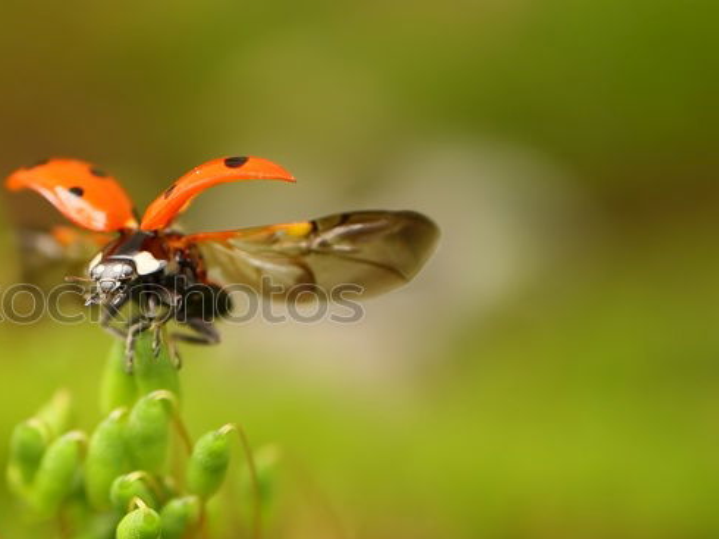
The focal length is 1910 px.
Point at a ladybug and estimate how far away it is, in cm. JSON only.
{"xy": [212, 262], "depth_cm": 7.2}
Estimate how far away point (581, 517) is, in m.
0.089
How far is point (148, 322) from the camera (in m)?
0.066
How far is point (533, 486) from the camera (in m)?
0.092
